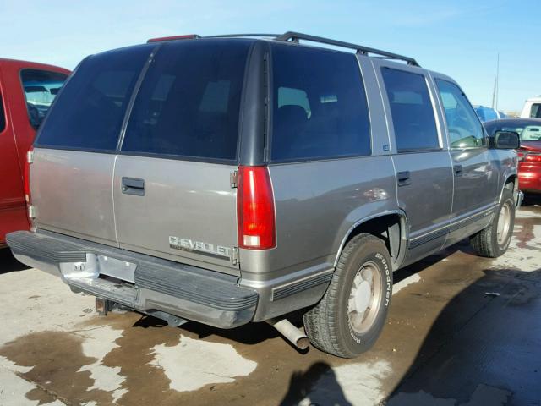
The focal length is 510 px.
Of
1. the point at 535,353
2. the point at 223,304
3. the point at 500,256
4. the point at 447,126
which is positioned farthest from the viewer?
the point at 500,256

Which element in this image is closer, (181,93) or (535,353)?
(181,93)

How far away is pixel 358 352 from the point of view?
3465 mm

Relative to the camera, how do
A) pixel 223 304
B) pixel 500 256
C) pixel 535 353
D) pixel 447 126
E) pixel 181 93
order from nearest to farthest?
1. pixel 223 304
2. pixel 181 93
3. pixel 535 353
4. pixel 447 126
5. pixel 500 256

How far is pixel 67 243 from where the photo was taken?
3328 mm

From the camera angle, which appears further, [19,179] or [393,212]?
[19,179]

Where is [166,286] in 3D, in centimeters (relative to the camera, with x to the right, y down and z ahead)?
(-54, 44, 271)

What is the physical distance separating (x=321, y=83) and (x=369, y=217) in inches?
35.1

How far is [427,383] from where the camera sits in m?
3.17

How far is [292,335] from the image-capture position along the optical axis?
312 cm

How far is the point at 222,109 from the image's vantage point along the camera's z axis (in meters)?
2.77

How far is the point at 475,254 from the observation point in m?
6.24

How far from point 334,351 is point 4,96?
149 inches

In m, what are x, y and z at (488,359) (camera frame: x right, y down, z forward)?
(1.47, 1.06, 3.48)

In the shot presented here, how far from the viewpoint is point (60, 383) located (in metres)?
3.13

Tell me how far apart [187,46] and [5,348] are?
2.43 meters

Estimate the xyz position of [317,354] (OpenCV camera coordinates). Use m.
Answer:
(0.32, 1.04, 3.54)

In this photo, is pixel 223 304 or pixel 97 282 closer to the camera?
pixel 223 304

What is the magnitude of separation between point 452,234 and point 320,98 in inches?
83.7

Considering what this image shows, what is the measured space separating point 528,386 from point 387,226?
133 centimetres

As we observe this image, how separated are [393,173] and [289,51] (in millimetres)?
1134

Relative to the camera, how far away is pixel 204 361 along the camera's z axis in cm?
342

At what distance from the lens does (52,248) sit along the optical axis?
3283 mm
